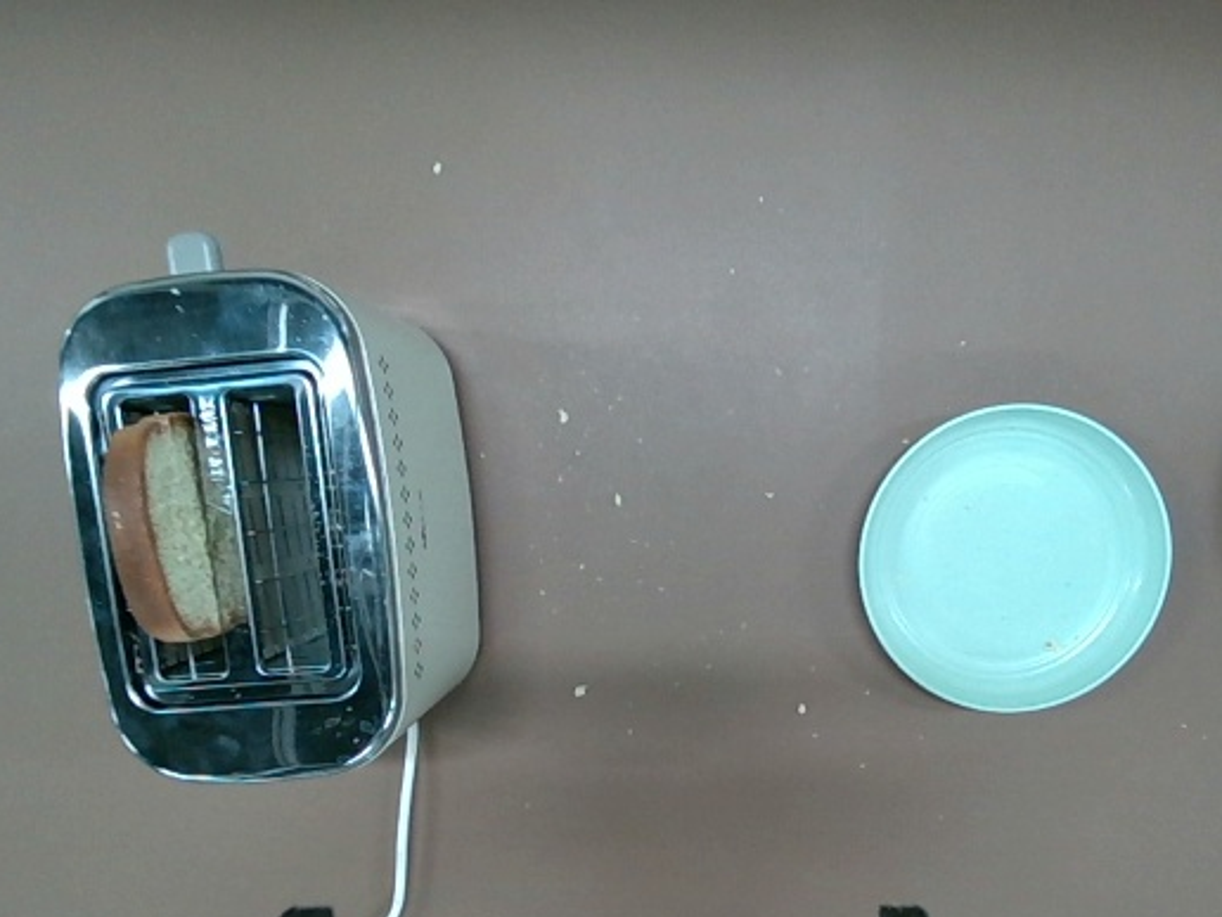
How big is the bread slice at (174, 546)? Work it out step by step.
Physical span ≈ 10.2 cm
Opposite edges: (146, 419), (195, 641)
Span in pixels = √((195 − 146)² + (641 − 419)²) = 227 px
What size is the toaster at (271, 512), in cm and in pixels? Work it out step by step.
Physical span ≈ 24.1 cm
Opposite edges: (247, 271), (297, 773)
Span in pixels = √((297 − 247)² + (773 − 271)²) = 504 px
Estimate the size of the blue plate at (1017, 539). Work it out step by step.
Physical span ≈ 19.7 cm
Opposite edges: (860, 559), (1171, 559)
Span in pixels = 1171 − 860 = 311 px
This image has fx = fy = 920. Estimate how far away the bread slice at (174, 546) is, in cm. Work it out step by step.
Depth = focal length × physical span ÷ span in pixels = 920 × 10.2 ÷ 227 = 41.3 cm
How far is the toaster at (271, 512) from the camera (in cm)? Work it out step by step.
Depth = focal length × physical span ÷ span in pixels = 920 × 24.1 ÷ 504 = 44.0 cm
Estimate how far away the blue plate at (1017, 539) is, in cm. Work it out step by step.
Depth = focal length × physical span ÷ span in pixels = 920 × 19.7 ÷ 311 = 58.3 cm
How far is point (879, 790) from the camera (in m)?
0.63
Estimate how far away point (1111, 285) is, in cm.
58.1
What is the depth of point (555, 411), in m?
0.60
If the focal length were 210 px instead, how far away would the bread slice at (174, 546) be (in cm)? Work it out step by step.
Depth = focal length × physical span ÷ span in pixels = 210 × 10.2 ÷ 227 = 9.4 cm
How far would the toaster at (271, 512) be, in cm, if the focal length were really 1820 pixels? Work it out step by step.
Depth = focal length × physical span ÷ span in pixels = 1820 × 24.1 ÷ 504 = 87.0 cm
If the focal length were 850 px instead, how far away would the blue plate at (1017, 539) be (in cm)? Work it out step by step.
Depth = focal length × physical span ÷ span in pixels = 850 × 19.7 ÷ 311 = 53.8 cm
